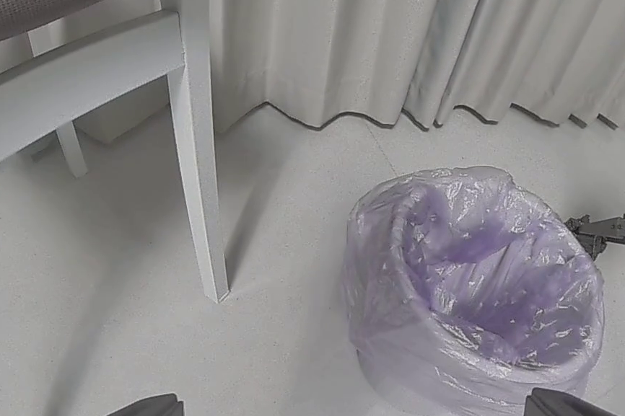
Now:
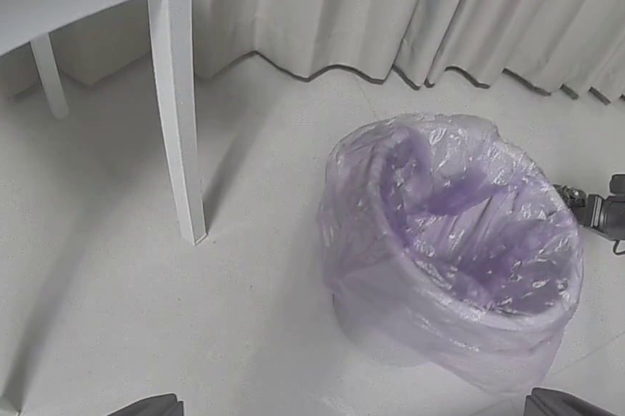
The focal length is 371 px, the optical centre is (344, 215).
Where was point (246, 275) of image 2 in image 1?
[270, 330]
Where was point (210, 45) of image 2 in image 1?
[223, 101]
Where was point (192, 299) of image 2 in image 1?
[217, 357]
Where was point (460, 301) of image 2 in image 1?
[486, 360]
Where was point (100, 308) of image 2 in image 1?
[126, 368]
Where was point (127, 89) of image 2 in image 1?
[144, 145]
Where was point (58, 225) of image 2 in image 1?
[80, 284]
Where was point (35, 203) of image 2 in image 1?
[57, 262]
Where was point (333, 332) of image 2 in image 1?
[358, 384]
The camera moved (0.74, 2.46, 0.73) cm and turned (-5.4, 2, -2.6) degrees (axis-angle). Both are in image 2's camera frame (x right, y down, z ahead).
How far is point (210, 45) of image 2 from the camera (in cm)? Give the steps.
Match in image 1: (223, 101)
Lens distortion: too large to triangulate
Depth by eye ≈ 62.5 cm
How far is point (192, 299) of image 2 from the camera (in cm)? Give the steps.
Match in image 1: (217, 357)
Lens distortion: too large to triangulate
Depth by eye ≈ 45.0 cm
